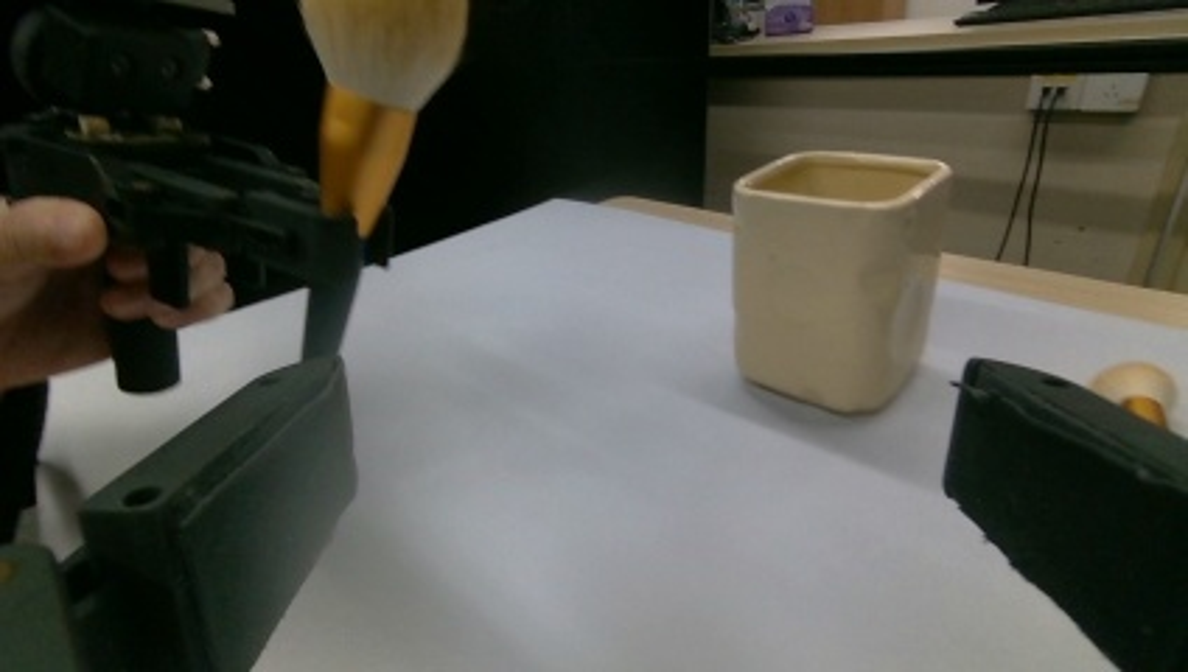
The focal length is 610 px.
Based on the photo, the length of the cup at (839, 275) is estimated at 5.3 in.
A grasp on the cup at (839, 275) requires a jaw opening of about 3.7 in.
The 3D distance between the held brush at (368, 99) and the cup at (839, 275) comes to 7.7 in.
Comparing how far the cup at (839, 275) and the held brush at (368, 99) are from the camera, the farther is the cup.
